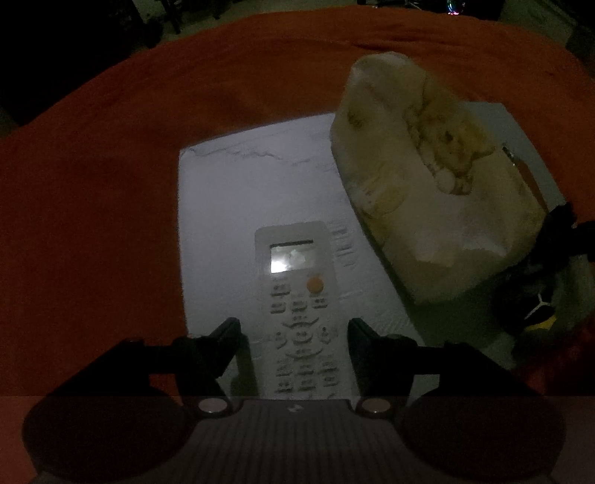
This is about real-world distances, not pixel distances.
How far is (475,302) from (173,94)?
0.374 m

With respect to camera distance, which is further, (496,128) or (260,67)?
(260,67)

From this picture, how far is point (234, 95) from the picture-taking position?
0.257 metres

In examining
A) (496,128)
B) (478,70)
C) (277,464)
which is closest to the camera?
(277,464)

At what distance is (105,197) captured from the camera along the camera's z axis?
231 mm

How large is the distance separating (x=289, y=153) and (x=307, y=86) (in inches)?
4.66

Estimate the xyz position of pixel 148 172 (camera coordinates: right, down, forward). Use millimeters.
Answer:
(-147, -81, 232)

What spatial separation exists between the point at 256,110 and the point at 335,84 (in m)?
0.087

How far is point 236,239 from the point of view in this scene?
17.7 centimetres

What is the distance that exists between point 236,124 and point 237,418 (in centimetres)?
25.1

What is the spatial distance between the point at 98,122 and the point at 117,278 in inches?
10.48

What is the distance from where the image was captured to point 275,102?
0.245 meters

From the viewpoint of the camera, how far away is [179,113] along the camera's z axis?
259mm

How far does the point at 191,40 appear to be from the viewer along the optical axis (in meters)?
0.335

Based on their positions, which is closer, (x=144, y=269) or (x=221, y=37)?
(x=144, y=269)

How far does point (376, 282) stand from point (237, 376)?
3.87 inches

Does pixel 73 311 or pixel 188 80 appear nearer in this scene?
pixel 73 311

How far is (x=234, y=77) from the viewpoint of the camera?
0.886 ft

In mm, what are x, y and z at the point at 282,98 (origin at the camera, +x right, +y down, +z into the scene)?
(-17, -159, 246)

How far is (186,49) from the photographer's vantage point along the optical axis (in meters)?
0.323

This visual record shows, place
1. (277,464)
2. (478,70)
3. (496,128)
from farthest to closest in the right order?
(478,70) > (496,128) > (277,464)

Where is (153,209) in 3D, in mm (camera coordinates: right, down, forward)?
(-126, -41, 215)

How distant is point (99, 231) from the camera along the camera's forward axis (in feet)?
0.712
